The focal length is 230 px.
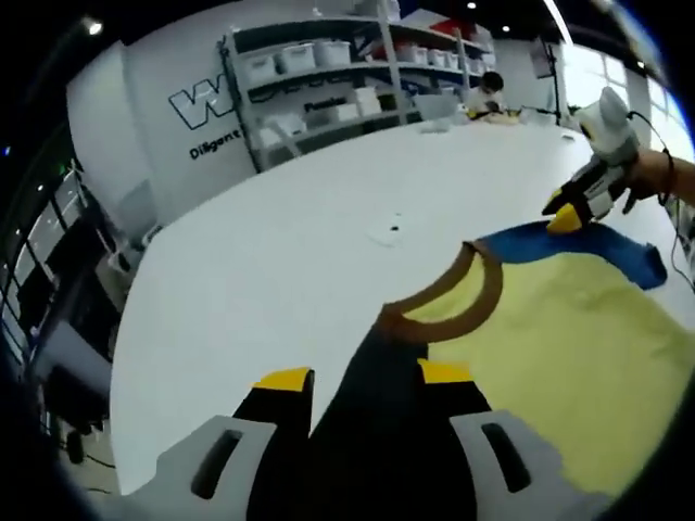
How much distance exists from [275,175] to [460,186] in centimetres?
51.8

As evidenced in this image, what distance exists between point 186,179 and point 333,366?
7.793 feet

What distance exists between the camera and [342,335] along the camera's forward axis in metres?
0.188

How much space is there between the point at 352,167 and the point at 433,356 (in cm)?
47.5

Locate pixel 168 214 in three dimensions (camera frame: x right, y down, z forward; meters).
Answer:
(-1.800, -0.446, 1.707)

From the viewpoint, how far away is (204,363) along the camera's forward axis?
0.184 meters

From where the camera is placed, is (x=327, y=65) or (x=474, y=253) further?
(x=327, y=65)

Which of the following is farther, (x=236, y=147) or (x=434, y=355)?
(x=236, y=147)

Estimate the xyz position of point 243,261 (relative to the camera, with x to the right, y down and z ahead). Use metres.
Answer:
(-0.156, 0.002, 0.308)

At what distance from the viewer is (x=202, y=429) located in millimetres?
47

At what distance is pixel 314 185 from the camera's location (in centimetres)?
47.8

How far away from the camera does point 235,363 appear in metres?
0.182

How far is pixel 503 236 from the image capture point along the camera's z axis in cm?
22.9

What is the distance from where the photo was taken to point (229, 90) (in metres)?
1.550

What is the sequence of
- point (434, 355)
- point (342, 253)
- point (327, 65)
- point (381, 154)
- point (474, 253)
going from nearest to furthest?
point (434, 355)
point (474, 253)
point (342, 253)
point (381, 154)
point (327, 65)

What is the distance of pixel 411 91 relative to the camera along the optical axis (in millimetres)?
2640

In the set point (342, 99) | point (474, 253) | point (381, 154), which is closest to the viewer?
point (474, 253)

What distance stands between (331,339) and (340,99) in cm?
283.2

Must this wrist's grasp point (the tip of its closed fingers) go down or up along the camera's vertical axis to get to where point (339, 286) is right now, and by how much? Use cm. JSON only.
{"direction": "up", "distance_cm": 2.4}

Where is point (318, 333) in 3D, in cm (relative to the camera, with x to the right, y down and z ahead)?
(-2.9, 6.5, 19.4)

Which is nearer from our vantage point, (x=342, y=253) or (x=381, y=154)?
(x=342, y=253)

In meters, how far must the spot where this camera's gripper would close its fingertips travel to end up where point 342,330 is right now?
0.069

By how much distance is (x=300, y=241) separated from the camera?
1.030 ft

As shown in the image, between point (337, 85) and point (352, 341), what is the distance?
2.868 m

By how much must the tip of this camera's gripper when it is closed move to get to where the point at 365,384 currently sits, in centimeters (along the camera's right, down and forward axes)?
(1.2, 3.9, 2.3)

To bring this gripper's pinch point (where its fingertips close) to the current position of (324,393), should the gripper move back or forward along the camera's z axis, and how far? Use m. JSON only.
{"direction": "forward", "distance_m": 0.026}

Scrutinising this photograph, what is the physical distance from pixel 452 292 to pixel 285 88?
2.588 meters
